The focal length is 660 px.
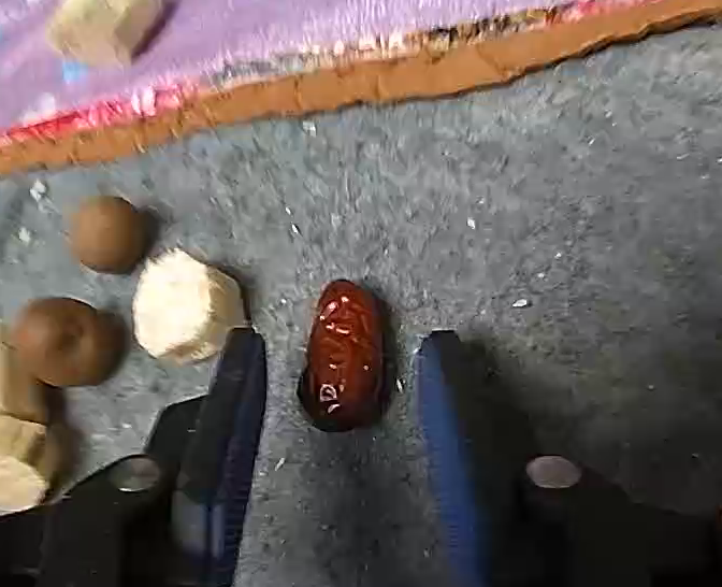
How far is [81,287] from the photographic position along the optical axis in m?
0.183

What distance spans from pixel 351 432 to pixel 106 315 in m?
0.074

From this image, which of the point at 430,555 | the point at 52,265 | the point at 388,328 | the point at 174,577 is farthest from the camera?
the point at 52,265

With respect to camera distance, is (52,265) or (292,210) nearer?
(292,210)

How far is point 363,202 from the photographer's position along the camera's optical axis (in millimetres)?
158

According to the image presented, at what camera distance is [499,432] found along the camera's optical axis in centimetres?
9.3

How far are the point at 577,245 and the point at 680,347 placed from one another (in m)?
0.031

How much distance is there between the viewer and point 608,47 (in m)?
0.142

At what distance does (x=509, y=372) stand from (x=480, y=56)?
0.079 meters

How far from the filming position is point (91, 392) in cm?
16.6

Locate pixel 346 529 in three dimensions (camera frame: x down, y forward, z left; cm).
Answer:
(4.8, 12.8, 0.3)

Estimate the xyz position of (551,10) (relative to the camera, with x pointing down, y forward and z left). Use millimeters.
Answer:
(-72, 155, -50)

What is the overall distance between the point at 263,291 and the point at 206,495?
82 mm

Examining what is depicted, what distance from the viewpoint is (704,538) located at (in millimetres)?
72

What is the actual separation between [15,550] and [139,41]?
0.689 feet

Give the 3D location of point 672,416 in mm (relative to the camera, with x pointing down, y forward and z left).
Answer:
(25, 112, -57)

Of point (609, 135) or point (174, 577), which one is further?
point (609, 135)

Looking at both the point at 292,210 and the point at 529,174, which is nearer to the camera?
the point at 529,174

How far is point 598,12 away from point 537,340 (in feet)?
0.269

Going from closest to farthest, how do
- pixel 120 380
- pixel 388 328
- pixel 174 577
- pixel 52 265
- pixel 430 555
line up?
pixel 174 577 → pixel 430 555 → pixel 388 328 → pixel 120 380 → pixel 52 265

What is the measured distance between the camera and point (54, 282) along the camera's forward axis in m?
0.189

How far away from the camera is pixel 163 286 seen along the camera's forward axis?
151 mm

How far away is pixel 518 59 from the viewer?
149mm
